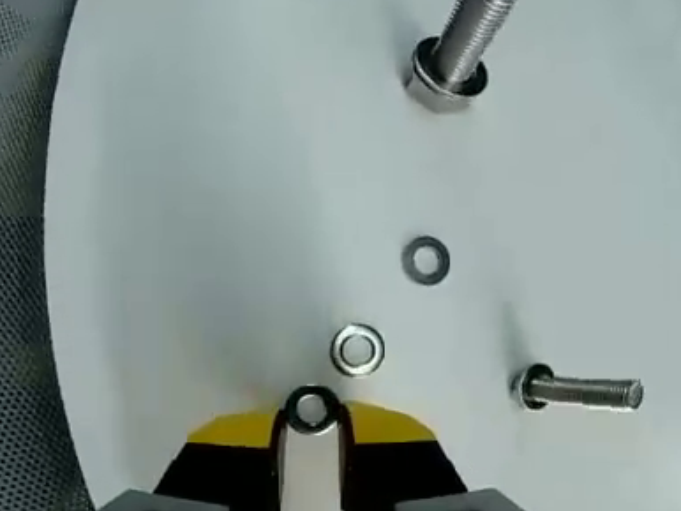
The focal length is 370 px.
In camera coordinates, pixel 389,418 has a depth of 0.100 m.
Looking through the camera, pixel 108,14 is about 0.156 m away.
Of pixel 512,22 and pixel 261,228, nearest the camera position is pixel 261,228.
